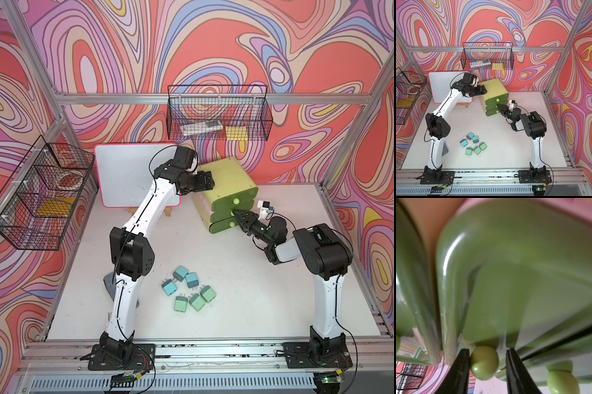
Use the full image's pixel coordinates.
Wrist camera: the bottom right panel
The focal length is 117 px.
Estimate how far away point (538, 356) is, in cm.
9.7
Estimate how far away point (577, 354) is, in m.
0.083
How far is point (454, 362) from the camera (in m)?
0.079
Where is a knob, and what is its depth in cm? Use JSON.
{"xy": [484, 363], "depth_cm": 8.5}
